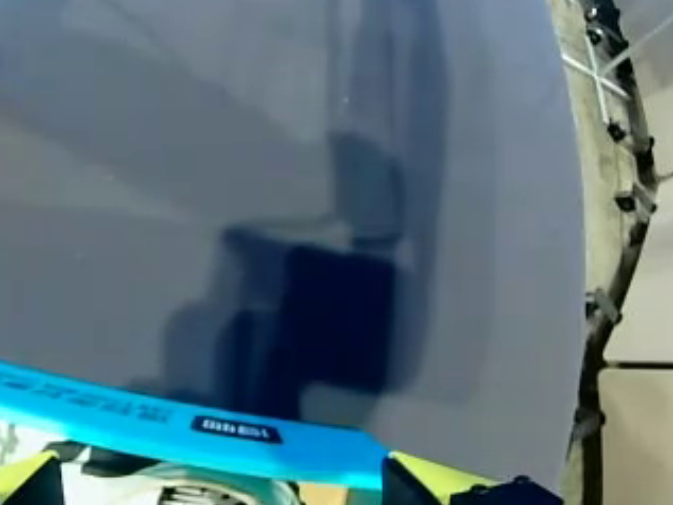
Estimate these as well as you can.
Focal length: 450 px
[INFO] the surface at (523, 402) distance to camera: 0.391 m
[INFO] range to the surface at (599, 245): 1.416 m
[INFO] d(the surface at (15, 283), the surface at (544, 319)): 0.490 m
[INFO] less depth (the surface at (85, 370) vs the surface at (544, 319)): the surface at (85, 370)
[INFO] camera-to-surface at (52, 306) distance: 0.310 m
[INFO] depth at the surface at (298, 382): 0.346 m
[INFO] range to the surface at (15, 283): 0.306 m
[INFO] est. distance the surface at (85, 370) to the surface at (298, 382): 0.173 m
